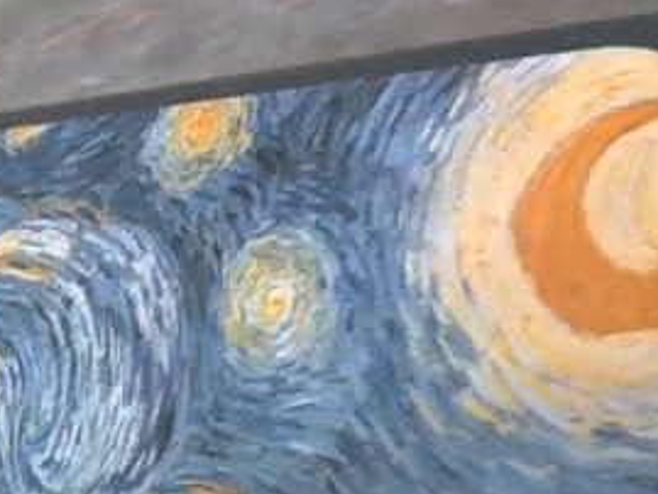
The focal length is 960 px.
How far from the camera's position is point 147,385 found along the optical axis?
0.347 ft

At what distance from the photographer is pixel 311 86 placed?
104 millimetres

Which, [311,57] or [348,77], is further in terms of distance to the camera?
[311,57]

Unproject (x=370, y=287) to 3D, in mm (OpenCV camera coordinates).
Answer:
(4, 4, 90)

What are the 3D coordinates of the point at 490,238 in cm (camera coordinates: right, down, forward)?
(1.4, -0.1, 8.3)

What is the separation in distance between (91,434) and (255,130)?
0.124 ft

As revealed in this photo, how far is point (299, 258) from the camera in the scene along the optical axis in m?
0.097

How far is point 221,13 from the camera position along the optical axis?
0.821ft

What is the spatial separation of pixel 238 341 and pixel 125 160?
0.108ft

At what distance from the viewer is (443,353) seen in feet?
0.270

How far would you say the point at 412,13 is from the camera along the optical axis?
207mm

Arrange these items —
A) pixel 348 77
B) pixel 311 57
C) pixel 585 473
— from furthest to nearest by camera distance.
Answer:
pixel 311 57 > pixel 348 77 > pixel 585 473

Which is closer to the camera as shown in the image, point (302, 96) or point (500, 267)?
point (500, 267)

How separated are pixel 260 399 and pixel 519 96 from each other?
0.038 m

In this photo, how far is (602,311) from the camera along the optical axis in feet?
0.243

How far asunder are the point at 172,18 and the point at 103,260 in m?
0.158

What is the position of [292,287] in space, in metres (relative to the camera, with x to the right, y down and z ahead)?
(-0.003, 0.004, 0.096)

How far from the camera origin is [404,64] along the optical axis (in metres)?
0.097

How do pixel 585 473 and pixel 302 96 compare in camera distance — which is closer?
pixel 585 473

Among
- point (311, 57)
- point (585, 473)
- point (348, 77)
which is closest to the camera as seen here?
point (585, 473)

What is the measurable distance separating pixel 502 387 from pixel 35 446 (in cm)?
6.2

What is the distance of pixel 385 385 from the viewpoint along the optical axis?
3.36 inches

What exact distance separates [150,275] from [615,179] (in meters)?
0.056
